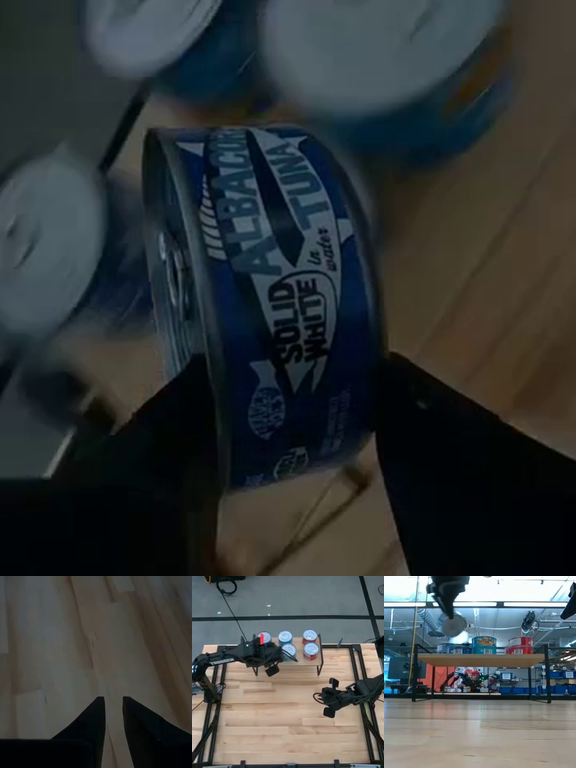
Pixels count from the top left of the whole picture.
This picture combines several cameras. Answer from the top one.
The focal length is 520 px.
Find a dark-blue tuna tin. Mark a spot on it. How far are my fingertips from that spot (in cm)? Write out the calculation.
Where the fingertips would meet: at (308, 383), depth ~ 11.0 cm
Dark-blue tuna tin: at (264, 304), depth ~ 8.5 cm
Ahead = object depth - fingertip depth = 8.5 - 11.0 = -2.5 cm
Right of the fingertips ~ -0.9 cm
Down from the fingertips ~ -1.7 cm
Total distance = sqrt(ahead**2 + right**2 + down**2) = sqrt((-2.5)**2 + (-0.9)**2 + (-1.7)**2) = 3.2 cm
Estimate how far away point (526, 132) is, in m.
0.33
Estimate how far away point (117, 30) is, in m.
0.22
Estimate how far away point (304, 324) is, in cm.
8.7
